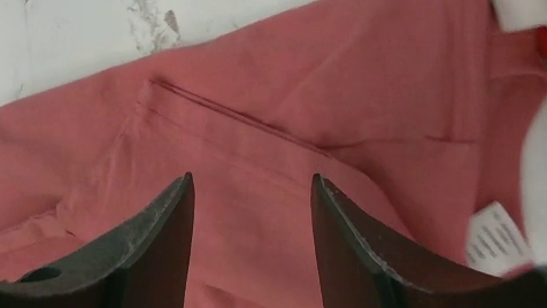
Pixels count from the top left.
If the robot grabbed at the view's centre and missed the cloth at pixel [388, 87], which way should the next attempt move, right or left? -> right
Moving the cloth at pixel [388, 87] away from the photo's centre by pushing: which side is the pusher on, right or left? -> left
